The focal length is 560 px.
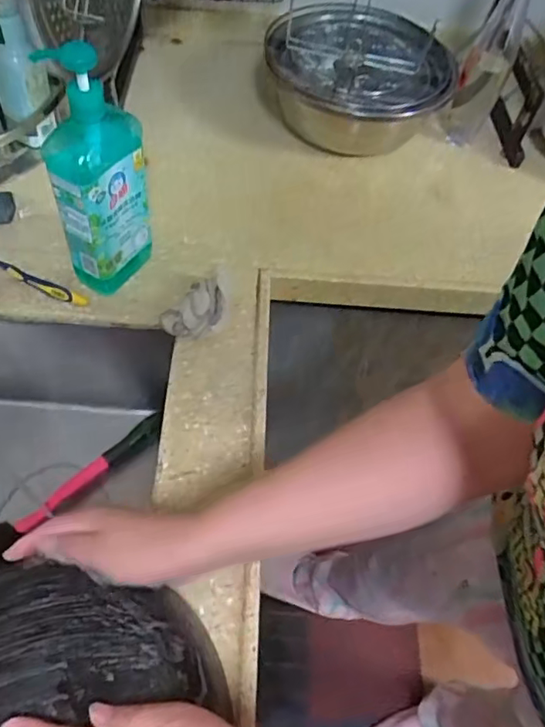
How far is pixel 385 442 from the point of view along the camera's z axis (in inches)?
17.23

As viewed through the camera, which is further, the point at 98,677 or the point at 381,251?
the point at 381,251

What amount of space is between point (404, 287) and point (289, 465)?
366mm

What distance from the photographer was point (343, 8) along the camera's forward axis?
34.32 inches

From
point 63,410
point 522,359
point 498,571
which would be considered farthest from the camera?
point 63,410

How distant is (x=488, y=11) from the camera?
94.2 centimetres

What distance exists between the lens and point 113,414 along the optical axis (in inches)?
33.09

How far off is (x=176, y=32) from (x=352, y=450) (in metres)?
0.876

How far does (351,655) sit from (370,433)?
3.335 feet

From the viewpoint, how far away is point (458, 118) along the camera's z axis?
0.884m

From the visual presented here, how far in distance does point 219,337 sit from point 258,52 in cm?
61.6

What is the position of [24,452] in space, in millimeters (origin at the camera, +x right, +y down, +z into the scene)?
(-349, 124, 783)

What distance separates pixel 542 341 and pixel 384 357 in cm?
58.5

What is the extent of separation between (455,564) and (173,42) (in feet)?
3.109

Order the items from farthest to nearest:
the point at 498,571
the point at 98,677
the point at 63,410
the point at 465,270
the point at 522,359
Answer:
1. the point at 63,410
2. the point at 465,270
3. the point at 498,571
4. the point at 98,677
5. the point at 522,359

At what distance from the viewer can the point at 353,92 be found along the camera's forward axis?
2.610ft

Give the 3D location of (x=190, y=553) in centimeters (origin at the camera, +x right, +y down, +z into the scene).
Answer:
(-6.3, 14.4, 43.1)

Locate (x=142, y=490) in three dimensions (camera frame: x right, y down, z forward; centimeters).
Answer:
(-18.4, 17.8, 79.6)

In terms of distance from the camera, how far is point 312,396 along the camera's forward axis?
38.98 inches

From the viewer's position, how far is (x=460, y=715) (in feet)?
3.493

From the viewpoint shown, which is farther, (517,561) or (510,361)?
(517,561)

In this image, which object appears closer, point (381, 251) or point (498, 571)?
point (498, 571)

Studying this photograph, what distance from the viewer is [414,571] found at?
752 mm
